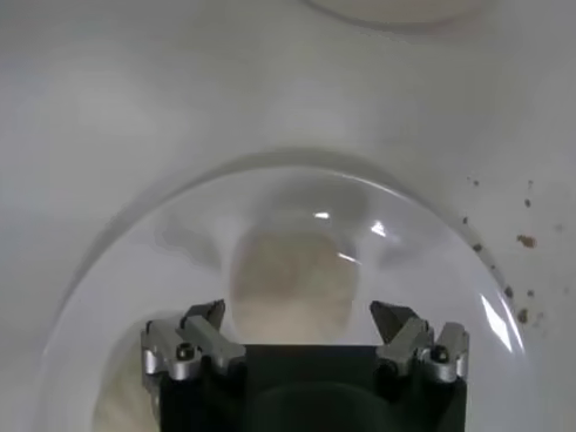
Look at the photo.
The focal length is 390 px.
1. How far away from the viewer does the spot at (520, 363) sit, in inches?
About 10.7 in from the camera.
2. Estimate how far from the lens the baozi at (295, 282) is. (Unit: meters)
The baozi at (295, 282) sits about 0.264 m away.
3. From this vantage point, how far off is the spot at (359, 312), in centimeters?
Around 26.9 cm.
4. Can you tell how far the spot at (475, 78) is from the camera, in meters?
Maybe 0.311 m.
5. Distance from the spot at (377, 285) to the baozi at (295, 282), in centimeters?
Just about 5.8 cm.
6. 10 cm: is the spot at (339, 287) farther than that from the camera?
Yes
